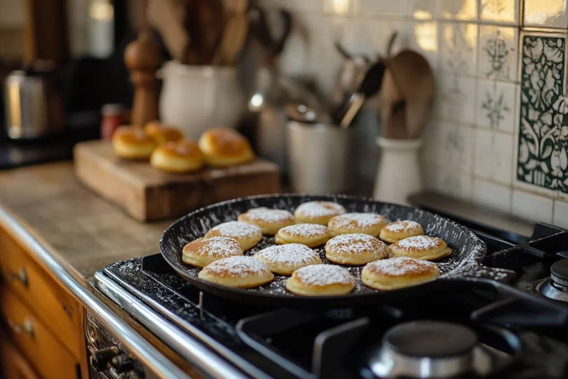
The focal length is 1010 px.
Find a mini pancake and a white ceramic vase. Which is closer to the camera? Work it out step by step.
Mini pancake: pixel (398, 273), depth ≈ 95.2 cm
White ceramic vase: pixel (199, 97), depth ≈ 146.5 cm
Depths: 95.2 < 146.5
Closer: mini pancake
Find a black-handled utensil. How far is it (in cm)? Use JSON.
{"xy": [361, 94], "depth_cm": 127.6}
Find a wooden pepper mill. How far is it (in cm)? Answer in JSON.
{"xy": [143, 76], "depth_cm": 150.3}
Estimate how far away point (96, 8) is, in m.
1.882
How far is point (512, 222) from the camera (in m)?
1.134
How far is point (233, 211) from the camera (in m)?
1.165
